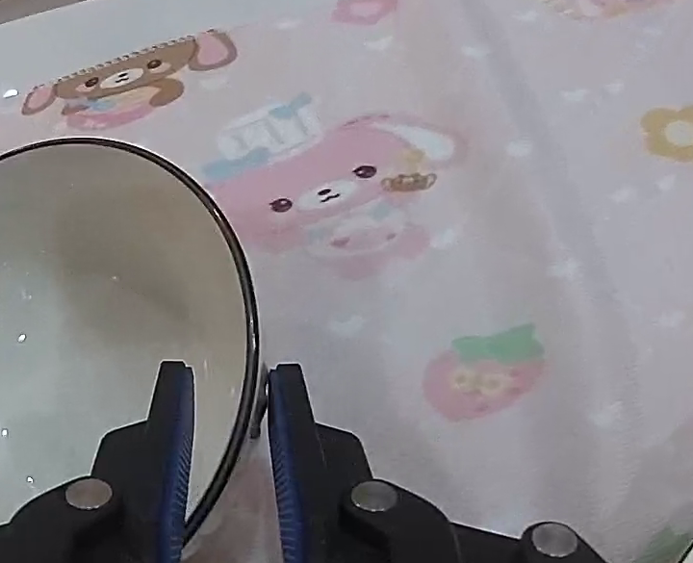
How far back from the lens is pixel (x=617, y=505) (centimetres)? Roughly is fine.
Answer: 14
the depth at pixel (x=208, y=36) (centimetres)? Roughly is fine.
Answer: 23
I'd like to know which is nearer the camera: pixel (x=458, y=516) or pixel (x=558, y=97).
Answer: pixel (x=458, y=516)
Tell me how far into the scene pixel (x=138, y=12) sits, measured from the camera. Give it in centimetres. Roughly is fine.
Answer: 24
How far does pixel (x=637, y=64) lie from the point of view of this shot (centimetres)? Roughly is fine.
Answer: 20
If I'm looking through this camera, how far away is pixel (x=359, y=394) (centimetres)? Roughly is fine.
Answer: 16
